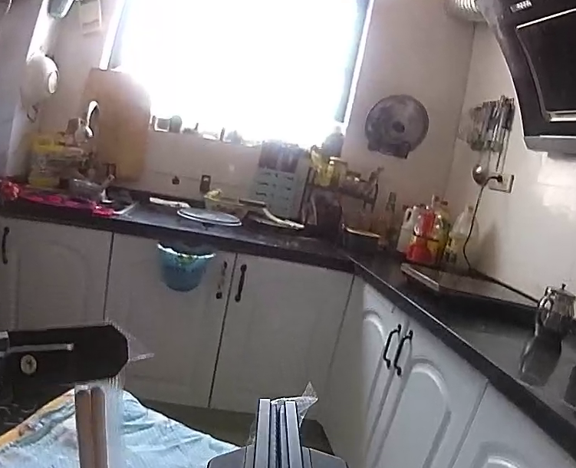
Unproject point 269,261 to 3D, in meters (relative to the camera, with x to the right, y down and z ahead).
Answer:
(-0.061, 0.089, 1.553)

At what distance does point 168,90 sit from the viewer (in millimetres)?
1997

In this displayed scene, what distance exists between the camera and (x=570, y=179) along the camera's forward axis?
1379mm

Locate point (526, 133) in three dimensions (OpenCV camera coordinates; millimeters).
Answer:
(853, -384, 1524)

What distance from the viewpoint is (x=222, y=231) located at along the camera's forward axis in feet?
5.173

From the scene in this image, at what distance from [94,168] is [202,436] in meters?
1.470

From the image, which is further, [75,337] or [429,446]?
[429,446]

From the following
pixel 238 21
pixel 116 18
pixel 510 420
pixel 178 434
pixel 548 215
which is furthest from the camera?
pixel 238 21

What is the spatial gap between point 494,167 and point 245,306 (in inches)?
45.86

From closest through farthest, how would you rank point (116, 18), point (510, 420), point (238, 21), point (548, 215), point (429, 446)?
point (510, 420) < point (429, 446) < point (548, 215) < point (116, 18) < point (238, 21)

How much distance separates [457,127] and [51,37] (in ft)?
6.193

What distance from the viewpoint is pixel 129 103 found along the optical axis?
6.245 feet

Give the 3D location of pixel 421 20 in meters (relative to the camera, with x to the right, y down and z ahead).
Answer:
(0.651, -1.070, 2.097)

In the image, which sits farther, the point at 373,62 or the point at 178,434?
the point at 373,62

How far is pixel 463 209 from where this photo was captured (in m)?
1.964

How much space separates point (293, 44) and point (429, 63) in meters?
0.655

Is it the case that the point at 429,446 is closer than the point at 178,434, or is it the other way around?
the point at 178,434

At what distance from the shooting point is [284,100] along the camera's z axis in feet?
6.859

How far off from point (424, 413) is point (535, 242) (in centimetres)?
83.9

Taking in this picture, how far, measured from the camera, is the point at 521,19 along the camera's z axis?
4.213 feet

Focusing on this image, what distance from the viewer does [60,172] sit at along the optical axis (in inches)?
69.66

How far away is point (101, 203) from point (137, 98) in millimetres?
590

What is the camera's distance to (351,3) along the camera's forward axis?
2100 mm
